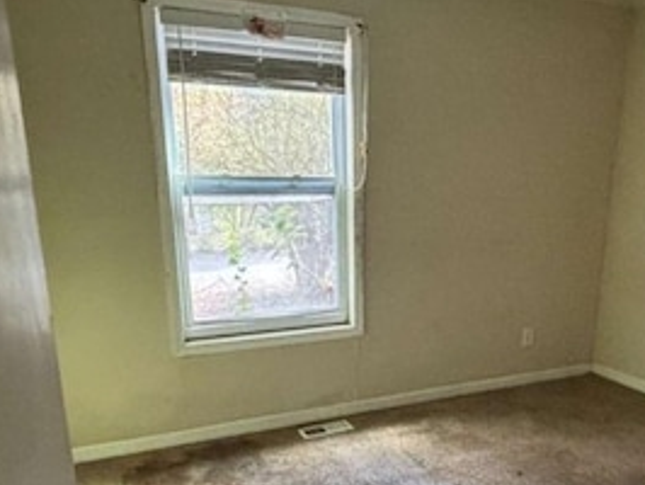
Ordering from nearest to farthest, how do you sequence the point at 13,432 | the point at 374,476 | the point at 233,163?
the point at 13,432 → the point at 374,476 → the point at 233,163

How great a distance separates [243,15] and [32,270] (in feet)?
7.67

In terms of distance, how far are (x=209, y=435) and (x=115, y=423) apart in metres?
0.45

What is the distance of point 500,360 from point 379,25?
6.62ft

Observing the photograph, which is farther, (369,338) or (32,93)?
(369,338)

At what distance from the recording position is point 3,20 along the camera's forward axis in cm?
79

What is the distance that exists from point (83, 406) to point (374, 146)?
6.20 ft

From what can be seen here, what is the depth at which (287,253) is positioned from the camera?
316 cm

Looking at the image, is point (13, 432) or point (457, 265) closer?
point (13, 432)

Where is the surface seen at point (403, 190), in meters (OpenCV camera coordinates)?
(0.47, -0.24, 3.25)

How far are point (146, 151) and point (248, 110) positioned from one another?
0.50m

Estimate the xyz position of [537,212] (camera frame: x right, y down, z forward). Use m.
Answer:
(1.34, -0.15, 3.53)

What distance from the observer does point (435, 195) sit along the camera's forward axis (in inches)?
130

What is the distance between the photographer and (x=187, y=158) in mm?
2932

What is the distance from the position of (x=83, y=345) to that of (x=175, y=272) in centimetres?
52

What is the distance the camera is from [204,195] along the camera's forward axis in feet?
9.76

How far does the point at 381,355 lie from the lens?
3.31m

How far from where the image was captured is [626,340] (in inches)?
139

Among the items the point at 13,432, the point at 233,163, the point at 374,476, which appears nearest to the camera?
the point at 13,432

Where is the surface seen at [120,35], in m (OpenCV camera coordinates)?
(-0.79, -0.80, 2.78)

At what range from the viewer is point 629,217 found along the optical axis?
11.7ft

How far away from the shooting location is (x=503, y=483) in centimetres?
239
